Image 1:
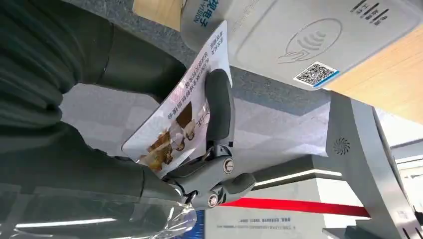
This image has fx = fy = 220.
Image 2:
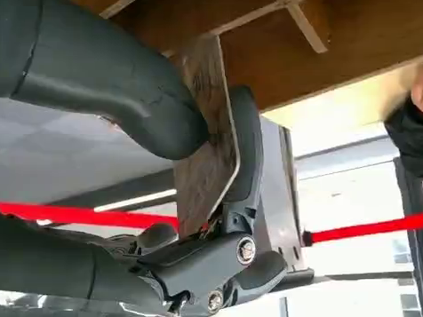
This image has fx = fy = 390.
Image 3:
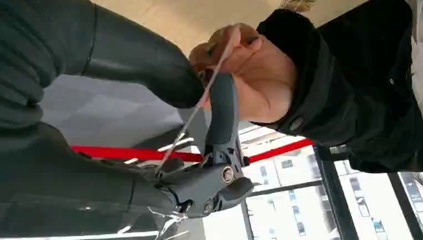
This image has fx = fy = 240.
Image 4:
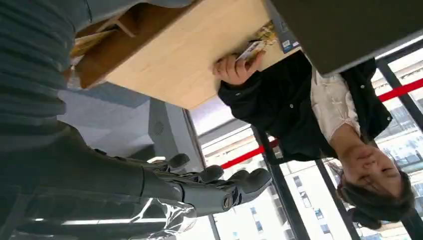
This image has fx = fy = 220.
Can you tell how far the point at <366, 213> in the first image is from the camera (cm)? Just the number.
98
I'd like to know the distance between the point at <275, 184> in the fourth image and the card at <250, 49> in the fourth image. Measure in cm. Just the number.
316
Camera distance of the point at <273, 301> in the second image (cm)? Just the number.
374
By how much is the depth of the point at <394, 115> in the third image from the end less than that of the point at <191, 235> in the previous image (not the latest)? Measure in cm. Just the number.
245
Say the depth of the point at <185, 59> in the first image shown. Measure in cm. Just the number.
130
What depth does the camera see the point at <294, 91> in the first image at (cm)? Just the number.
151
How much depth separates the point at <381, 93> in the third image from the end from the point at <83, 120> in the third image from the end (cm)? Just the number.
191
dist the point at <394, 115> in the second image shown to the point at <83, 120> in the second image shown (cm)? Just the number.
214
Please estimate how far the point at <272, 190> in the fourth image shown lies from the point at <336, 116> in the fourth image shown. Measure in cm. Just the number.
296
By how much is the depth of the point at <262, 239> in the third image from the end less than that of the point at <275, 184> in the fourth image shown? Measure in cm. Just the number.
207
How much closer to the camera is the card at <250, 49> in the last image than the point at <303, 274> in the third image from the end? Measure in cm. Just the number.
78
